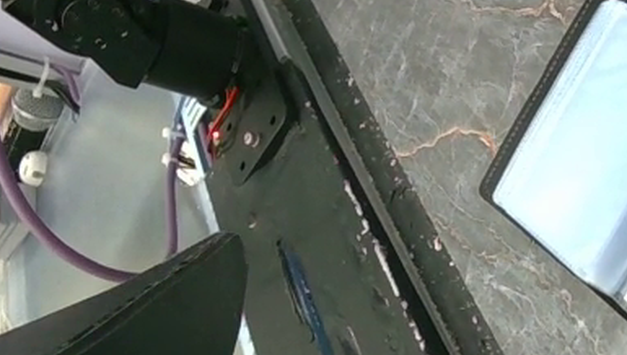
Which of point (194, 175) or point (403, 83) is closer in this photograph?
point (403, 83)

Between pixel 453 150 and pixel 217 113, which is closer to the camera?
pixel 453 150

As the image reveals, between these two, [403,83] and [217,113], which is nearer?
[403,83]

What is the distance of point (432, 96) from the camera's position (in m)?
0.351

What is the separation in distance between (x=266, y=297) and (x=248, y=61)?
0.165 metres

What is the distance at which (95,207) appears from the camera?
71.4 cm

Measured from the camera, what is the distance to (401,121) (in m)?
0.369

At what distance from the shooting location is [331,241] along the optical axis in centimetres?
39.5

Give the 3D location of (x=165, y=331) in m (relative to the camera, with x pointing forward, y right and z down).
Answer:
(0.114, -0.022, 0.023)

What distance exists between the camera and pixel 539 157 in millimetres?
274

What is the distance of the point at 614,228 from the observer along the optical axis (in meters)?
0.239

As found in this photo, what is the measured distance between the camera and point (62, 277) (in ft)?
2.438

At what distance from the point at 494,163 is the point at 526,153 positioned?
2.1 cm

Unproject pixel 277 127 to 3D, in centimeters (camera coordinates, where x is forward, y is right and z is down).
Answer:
(45.0, -2.0, -3.1)

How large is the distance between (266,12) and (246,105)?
0.075 m

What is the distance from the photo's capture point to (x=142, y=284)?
116mm

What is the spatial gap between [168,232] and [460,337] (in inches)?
11.30

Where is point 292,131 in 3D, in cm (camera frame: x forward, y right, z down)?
(44.9, -1.1, -2.9)

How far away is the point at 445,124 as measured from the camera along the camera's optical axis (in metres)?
0.339

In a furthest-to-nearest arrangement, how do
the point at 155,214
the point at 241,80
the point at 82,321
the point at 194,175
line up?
1. the point at 155,214
2. the point at 194,175
3. the point at 241,80
4. the point at 82,321

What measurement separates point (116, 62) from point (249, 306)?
0.557 feet

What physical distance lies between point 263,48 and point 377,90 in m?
0.128

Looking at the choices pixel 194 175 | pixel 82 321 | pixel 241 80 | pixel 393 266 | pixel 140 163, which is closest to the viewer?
pixel 82 321
